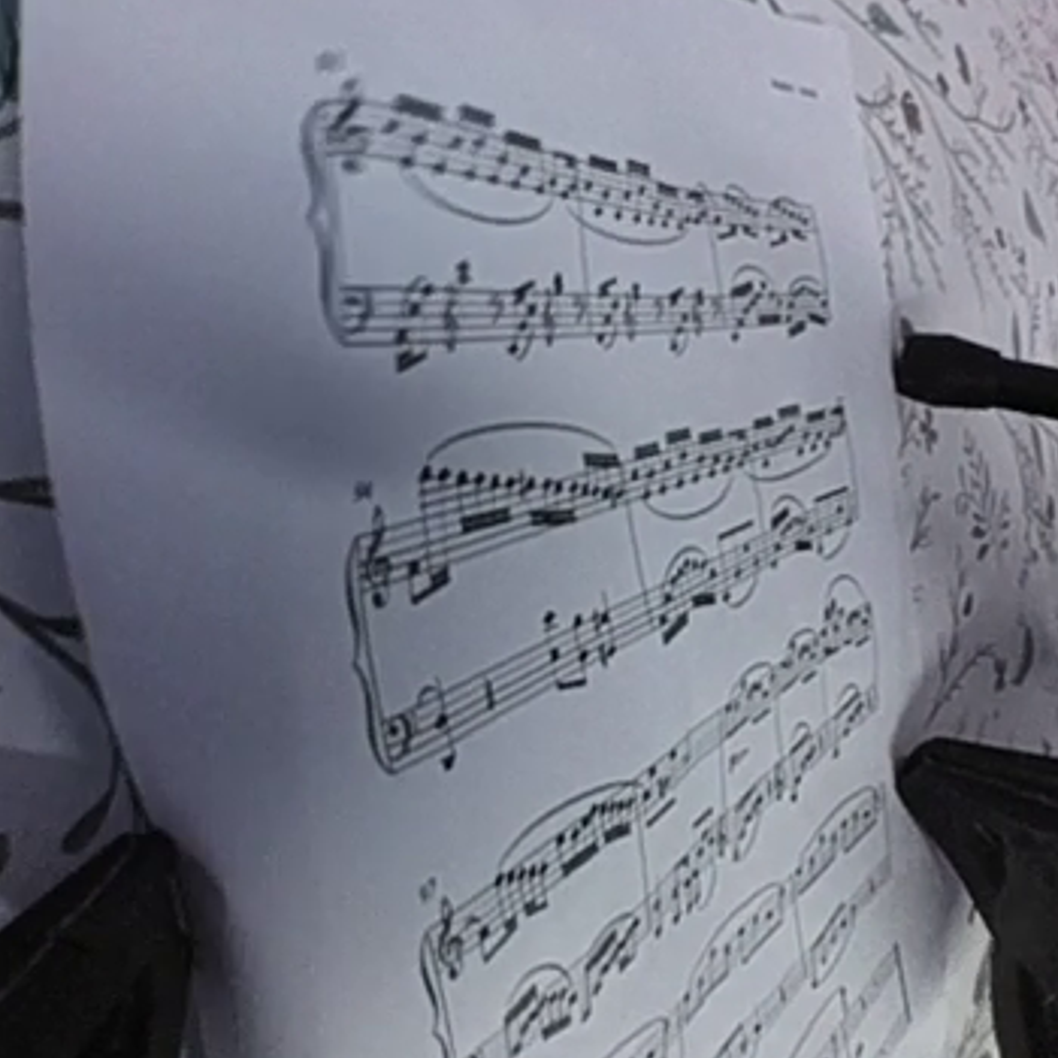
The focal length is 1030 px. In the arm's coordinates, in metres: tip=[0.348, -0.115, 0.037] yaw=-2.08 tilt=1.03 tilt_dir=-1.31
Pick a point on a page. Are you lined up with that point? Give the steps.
Page: pixel (460, 297)
Where the gripper would land if it went straight down: (366, 841)
Offset right in the picture ~ 0.015 m
Offset up in the picture ~ 0.071 m
Picture right, in the arm's axes = (cos(yaw), sin(yaw)) = (cos(-2.08), sin(-2.08)) = (-0.487, -0.873)
Picture up, in the arm's axes = (-sin(yaw), cos(yaw)) = (0.873, -0.487)
Move = offset right * picture right + offset up * picture up = 0.015 * (-0.487, -0.873) + 0.071 * (0.873, -0.487) = (0.055, -0.048) m
Goal = tip + move = (0.348, -0.115) + (0.055, -0.048) = (0.403, -0.163) m
Length of the move = sqrt(0.055**2 + (-0.048)**2) = 0.073 m
Lined up (within 0.02 m)? 0.073 >= 0.02, so no
